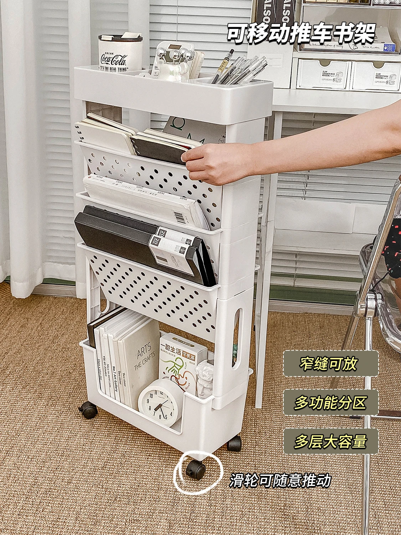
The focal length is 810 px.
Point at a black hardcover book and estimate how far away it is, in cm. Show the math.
Pixel: (133, 243)
Opposite edges: (76, 218), (215, 281)
Apparent size = sqrt((215 - 76)^2 + (281 - 218)^2) = 153 px
Physical size: about 28.7 cm
Distance = focal length * physical size / apparent size = 810 * 28.7 / 153 = 151.9 cm
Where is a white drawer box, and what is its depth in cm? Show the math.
Pixel: (323, 74)
Opposite edges: (297, 74), (348, 74)
Apparent size = 348 - 297 = 51 px
Physical size: about 11.9 cm
Distance = focal length * physical size / apparent size = 810 * 11.9 / 51 = 189.0 cm
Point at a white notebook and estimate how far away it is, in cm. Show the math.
Pixel: (146, 201)
Opposite edges: (83, 182), (206, 220)
Apparent size = sqrt((206 - 83)^2 + (220 - 182)^2) = 129 px
Physical size: about 23.6 cm
Distance = focal length * physical size / apparent size = 810 * 23.6 / 129 = 148.2 cm
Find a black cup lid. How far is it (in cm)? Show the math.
Pixel: (121, 38)
Opposite edges: (98, 36), (143, 39)
Apparent size = sqrt((143 - 98)^2 + (39 - 36)^2) = 45 px
Physical size: about 8.5 cm
Distance = focal length * physical size / apparent size = 810 * 8.5 / 45 = 153.0 cm
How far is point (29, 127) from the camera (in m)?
2.064
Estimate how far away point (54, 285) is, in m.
2.338
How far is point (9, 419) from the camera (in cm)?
175.7
